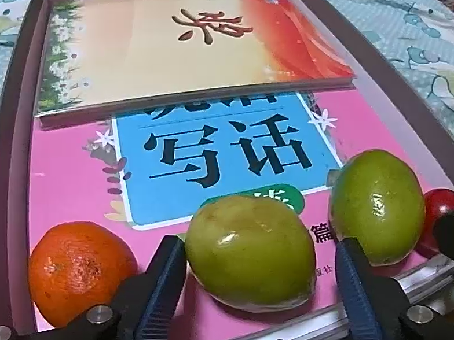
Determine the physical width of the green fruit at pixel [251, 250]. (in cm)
About 4.2 centimetres across.
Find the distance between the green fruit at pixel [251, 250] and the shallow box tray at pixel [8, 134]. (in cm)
It comes to 12.9 centimetres.
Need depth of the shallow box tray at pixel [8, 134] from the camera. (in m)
Depth: 0.138 metres.
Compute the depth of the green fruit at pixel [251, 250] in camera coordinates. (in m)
Estimated at 0.101 metres.
